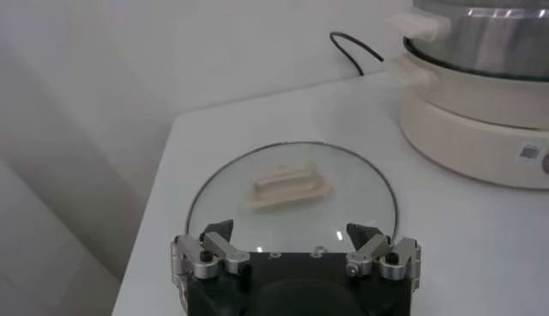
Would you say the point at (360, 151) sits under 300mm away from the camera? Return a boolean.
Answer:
false
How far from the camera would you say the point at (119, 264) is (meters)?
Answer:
0.926
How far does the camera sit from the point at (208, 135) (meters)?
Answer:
0.569
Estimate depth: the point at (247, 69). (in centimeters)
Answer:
62.9
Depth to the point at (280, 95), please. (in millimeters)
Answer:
656
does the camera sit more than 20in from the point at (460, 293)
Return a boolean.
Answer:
false
